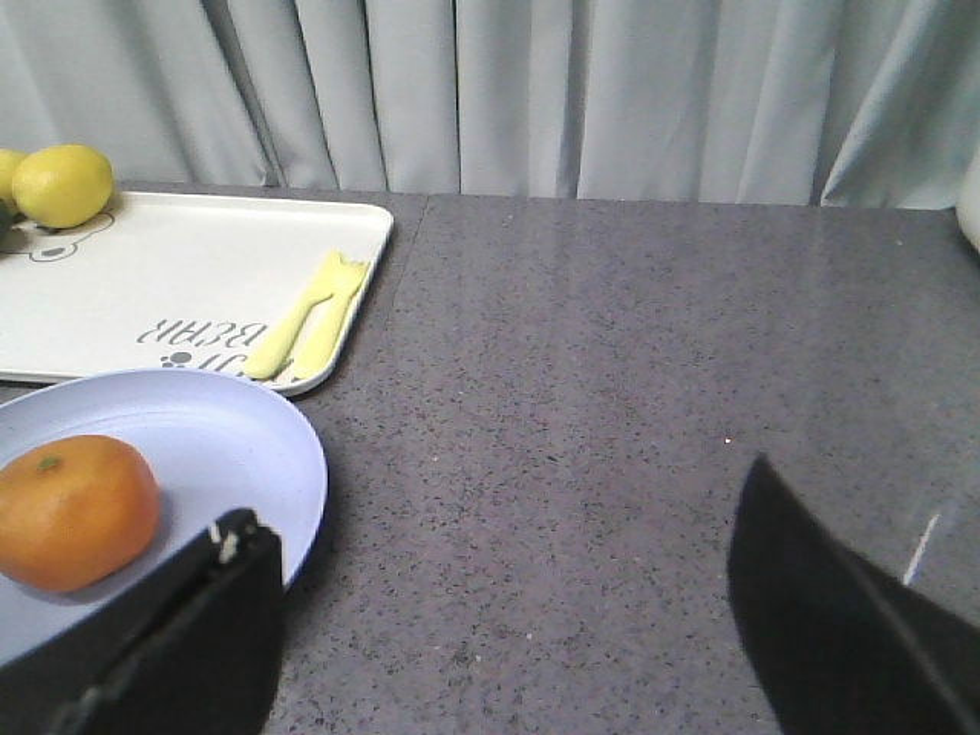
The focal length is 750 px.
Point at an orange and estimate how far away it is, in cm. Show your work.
Pixel: (80, 498)
Opposite edges: (79, 435), (79, 587)
Apparent size = 587 - 435 = 152 px
True size ≈ 6.9 cm
Depth = focal length * true size / apparent size = 750 * 6.9 / 152 = 34.0 cm
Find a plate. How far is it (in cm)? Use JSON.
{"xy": [222, 443], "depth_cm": 43.6}
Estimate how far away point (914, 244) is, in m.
0.65
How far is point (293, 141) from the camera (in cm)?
71.0
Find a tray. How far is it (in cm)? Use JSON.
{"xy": [172, 279], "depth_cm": 59.0}
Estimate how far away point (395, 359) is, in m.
0.51
